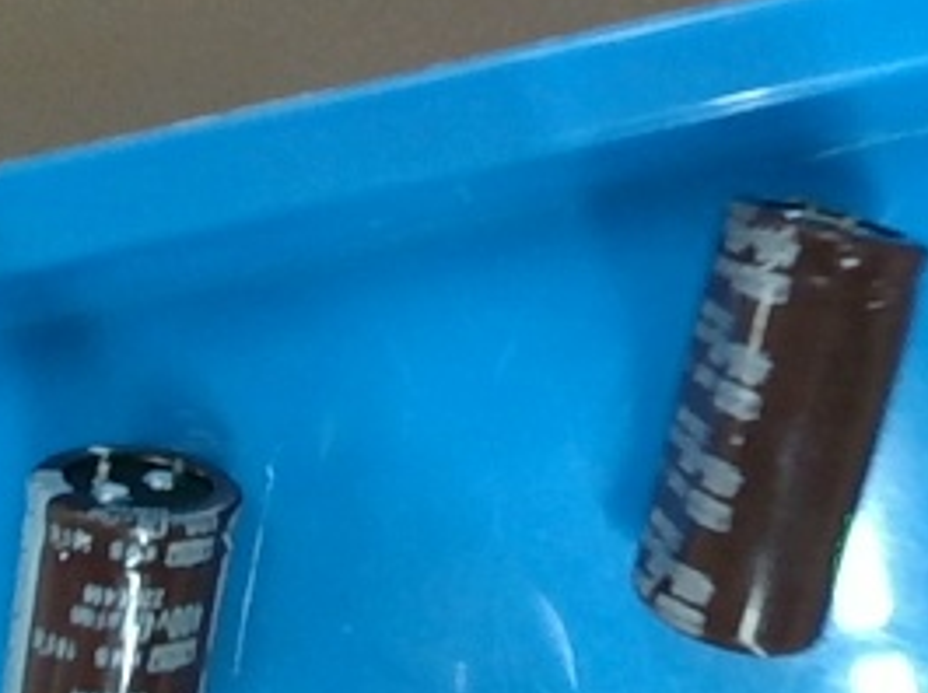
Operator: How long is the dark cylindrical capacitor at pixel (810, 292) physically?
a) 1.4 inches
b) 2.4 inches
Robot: b
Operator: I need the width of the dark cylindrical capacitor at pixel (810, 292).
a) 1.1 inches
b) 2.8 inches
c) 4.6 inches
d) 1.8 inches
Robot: a
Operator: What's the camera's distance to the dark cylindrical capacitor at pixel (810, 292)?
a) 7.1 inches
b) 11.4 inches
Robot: a
